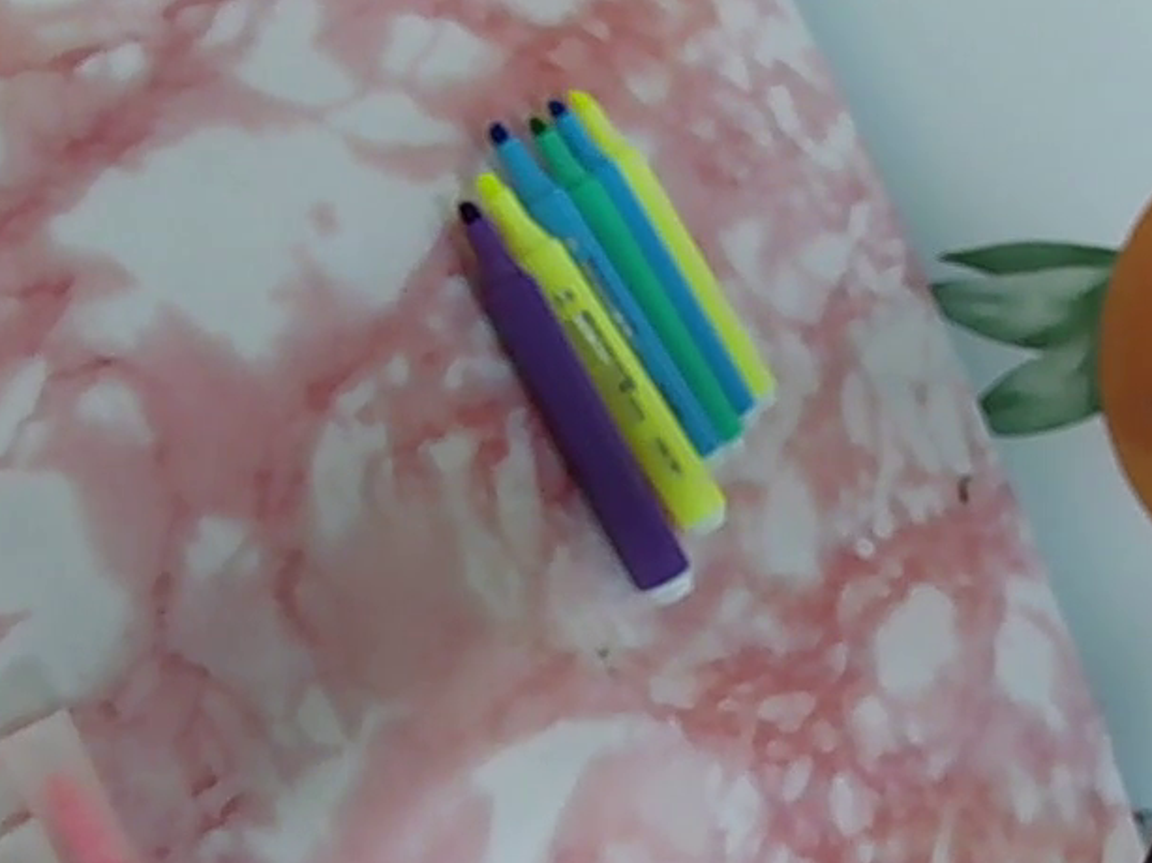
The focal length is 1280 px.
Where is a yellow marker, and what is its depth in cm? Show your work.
Pixel: (586, 105)
Edges: (583, 93), (773, 394)
Size in pixels = √((773 − 583)² + (394 − 93)²) = 356 px
True size ≈ 11.7 cm
Depth = focal length × true size / size in pixels = 1280 × 11.7 / 356 = 42.1 cm
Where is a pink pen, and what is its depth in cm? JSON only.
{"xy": [44, 753], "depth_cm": 19.3}
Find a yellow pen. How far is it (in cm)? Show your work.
Pixel: (644, 426)
Edges: (494, 175), (710, 529)
Size in pixels = √((710 − 494)² + (529 − 175)²) = 415 px
True size ≈ 11.9 cm
Depth = focal length × true size / size in pixels = 1280 × 11.9 / 415 = 36.7 cm
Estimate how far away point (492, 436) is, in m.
0.33
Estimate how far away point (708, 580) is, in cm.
38.8
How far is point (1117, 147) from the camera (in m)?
0.59
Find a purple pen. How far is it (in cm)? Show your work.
Pixel: (520, 312)
Edges: (460, 209), (676, 599)
Size in pixels = √((676 − 460)² + (599 − 209)²) = 446 px
True size ≈ 12.3 cm
Depth = focal length × true size / size in pixels = 1280 × 12.3 / 446 = 35.3 cm
